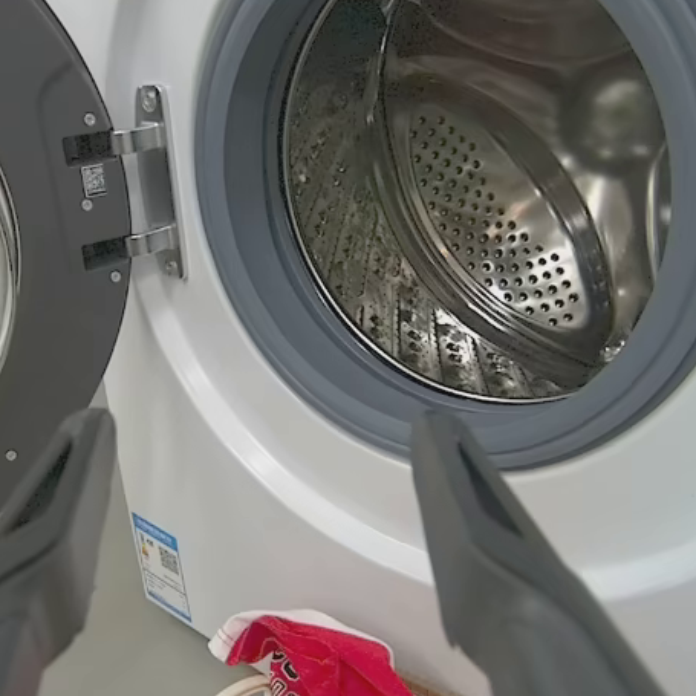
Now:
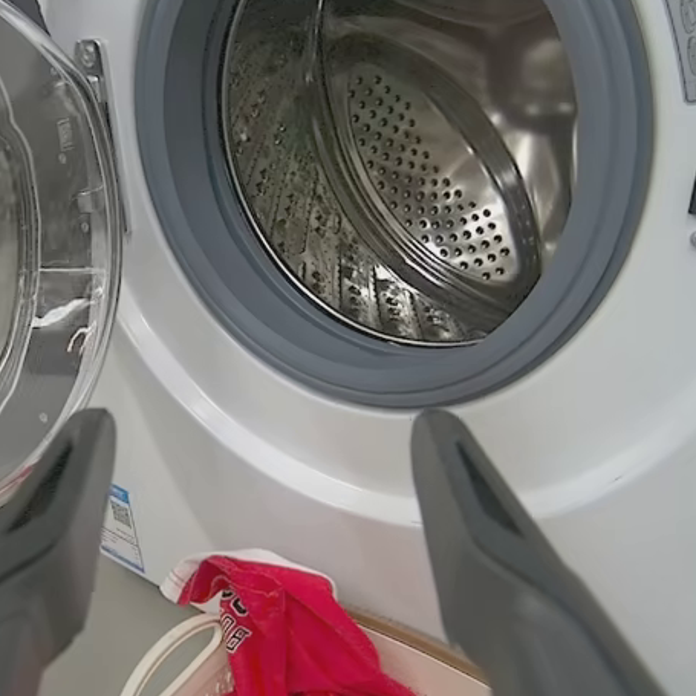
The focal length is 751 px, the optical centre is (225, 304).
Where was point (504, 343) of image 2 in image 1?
[584, 406]
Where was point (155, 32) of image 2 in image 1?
[217, 77]
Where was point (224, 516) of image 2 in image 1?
[280, 576]
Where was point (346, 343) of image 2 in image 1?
[404, 394]
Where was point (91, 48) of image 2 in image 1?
[152, 93]
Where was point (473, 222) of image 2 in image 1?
[540, 266]
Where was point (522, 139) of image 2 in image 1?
[594, 183]
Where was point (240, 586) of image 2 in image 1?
[291, 650]
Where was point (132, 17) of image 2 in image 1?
[194, 62]
